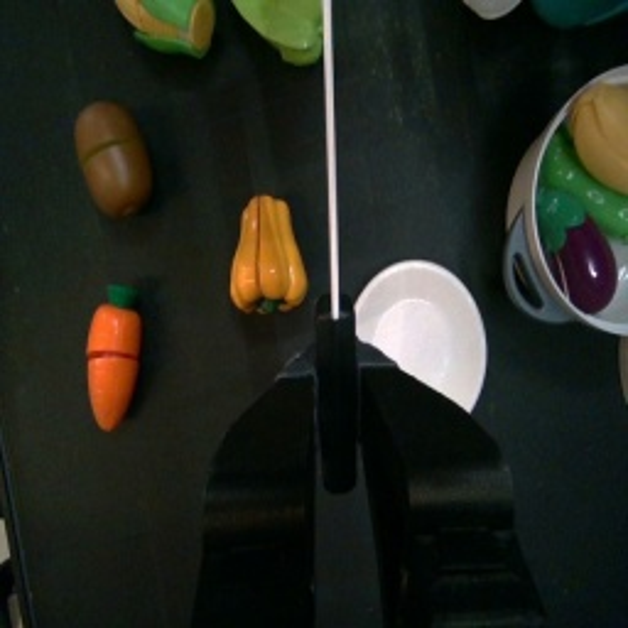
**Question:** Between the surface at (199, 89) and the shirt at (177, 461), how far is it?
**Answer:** I don't see any shirt in this image.

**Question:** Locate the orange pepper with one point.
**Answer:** (271, 253)

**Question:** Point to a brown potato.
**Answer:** (111, 155)

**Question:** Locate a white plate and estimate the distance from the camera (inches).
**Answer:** (423, 332), 11.1 inches

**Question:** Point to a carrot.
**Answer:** (116, 356)

